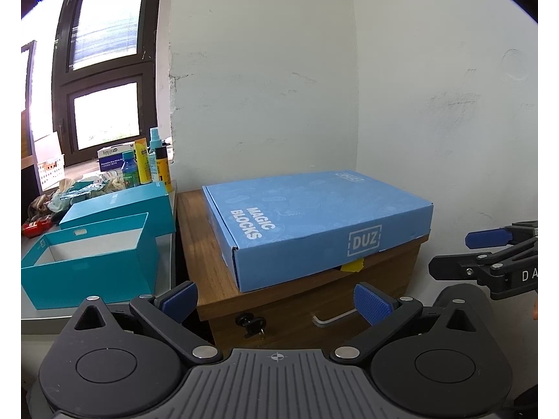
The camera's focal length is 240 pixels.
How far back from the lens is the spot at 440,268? Around 15.7cm
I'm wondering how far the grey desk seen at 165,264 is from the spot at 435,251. Around 62.3cm
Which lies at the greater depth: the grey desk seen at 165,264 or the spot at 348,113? The spot at 348,113
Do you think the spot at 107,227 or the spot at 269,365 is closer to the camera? The spot at 269,365
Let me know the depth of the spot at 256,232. Around 25.9cm
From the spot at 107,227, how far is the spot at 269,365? Around 25.6cm
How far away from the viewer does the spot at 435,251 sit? Around 54.4cm
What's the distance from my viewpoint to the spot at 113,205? Around 26.1cm
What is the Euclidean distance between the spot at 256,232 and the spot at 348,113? Around 62.3cm
